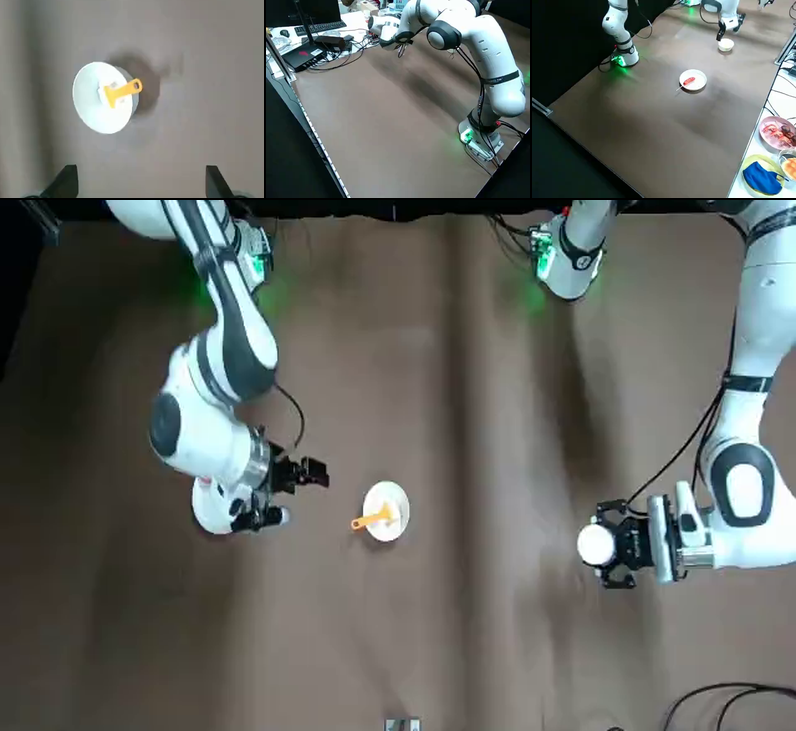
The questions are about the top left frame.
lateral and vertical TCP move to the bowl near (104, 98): left: 0.082 m, then up: 0.016 m
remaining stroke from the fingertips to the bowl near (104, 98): 0.235 m
